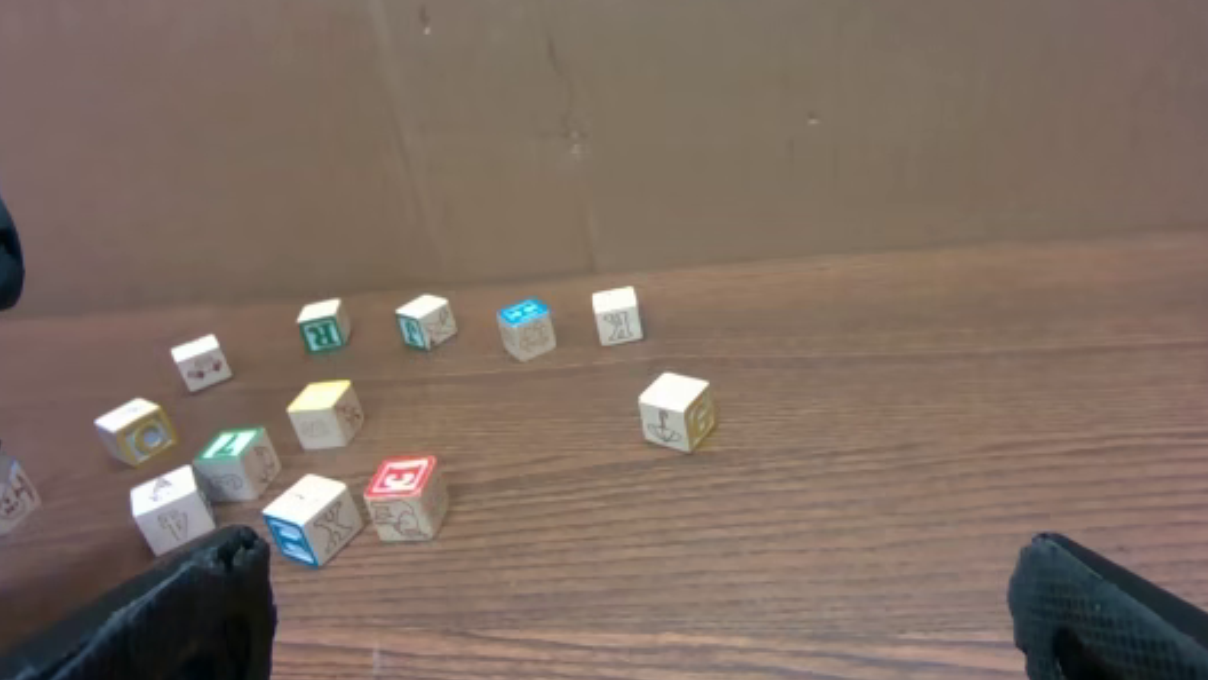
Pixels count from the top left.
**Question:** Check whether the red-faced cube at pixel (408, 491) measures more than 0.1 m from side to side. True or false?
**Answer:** false

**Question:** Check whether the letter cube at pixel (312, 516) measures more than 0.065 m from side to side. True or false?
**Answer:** false

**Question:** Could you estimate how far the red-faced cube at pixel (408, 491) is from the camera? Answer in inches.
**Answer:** Approximately 14.4 in.

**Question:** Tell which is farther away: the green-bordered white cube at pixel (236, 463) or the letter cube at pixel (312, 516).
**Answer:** It would be the green-bordered white cube.

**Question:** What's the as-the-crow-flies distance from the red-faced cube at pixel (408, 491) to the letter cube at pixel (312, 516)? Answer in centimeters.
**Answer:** It's about 4.7 cm.

